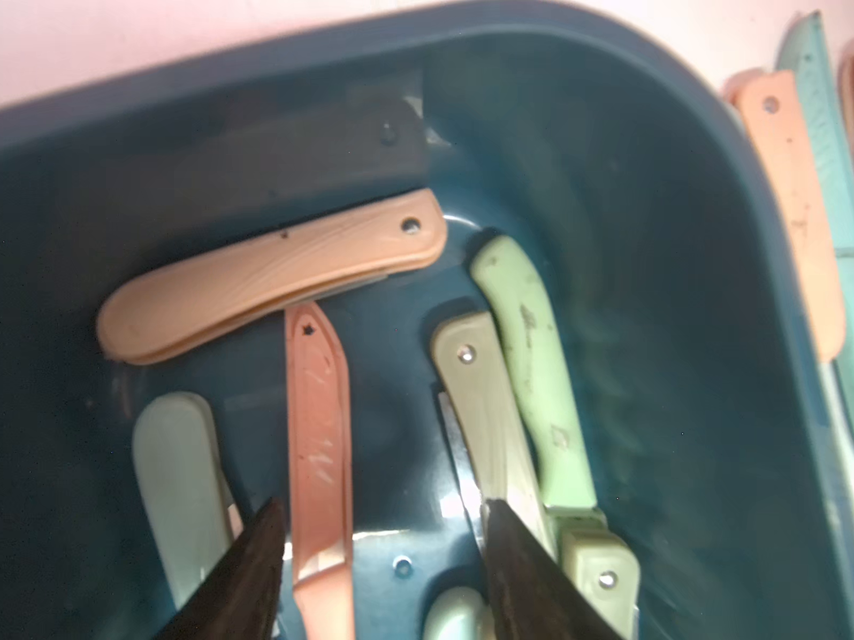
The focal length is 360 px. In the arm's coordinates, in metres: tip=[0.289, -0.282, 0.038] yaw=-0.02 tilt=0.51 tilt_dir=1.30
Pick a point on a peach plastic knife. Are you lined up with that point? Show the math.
Peach plastic knife: pixel (317, 366)
Going straight down, the gripper lands at: (371, 482)
Offset right in the picture ≈ -0.017 m
Offset up in the picture ≈ 0.037 m
Picture right, in the arm's axes = (cos(yaw), sin(yaw)) = (cos(-0.02), sin(-0.02)) = (1.000, -0.020)
Picture up, in the arm's axes = (-sin(yaw), cos(yaw)) = (0.020, 1.000)
Move = offset right × picture right + offset up × picture up = -0.017 × (1.000, -0.020) + 0.037 × (0.020, 1.000) = (-0.016, 0.037) m
Goal = tip + move = (0.289, -0.282) + (-0.016, 0.037) = (0.273, -0.245) m
Length of the move = √((-0.016)² + 0.037²) = 0.040 m
Lined up (within 0.02 m)? 0.040 ≥ 0.02, so no
